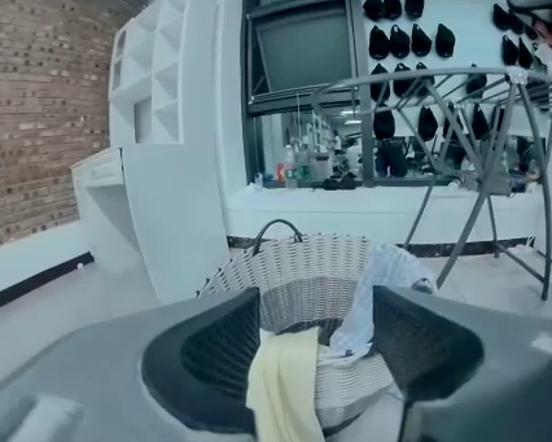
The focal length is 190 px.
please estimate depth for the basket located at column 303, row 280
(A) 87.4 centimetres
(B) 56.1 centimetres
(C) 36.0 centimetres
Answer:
B
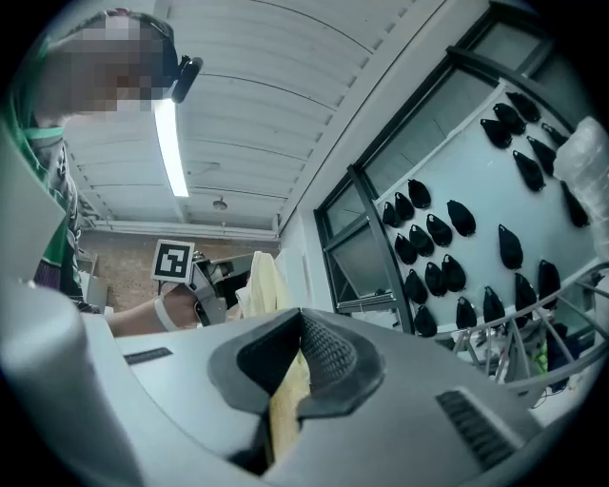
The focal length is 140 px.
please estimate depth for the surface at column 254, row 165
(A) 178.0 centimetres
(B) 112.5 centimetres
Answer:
A
